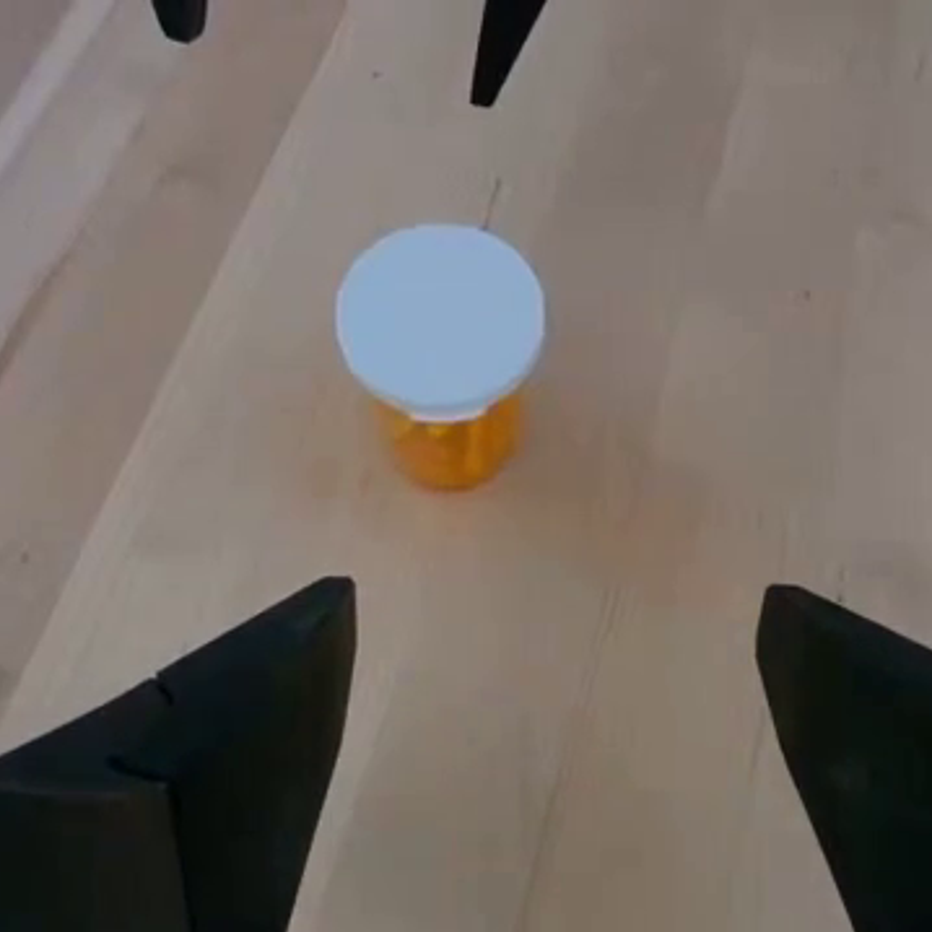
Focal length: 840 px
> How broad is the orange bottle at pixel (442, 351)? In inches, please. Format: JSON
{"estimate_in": 1.6}
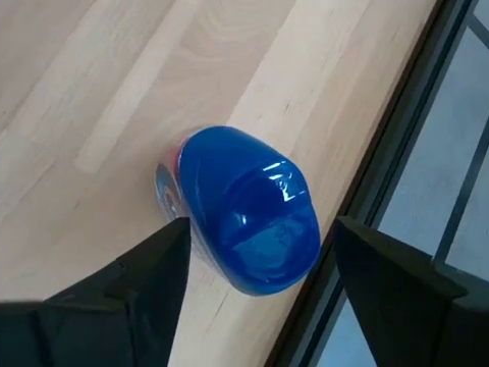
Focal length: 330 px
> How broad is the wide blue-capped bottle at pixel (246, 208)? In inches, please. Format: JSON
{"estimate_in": 1.7}
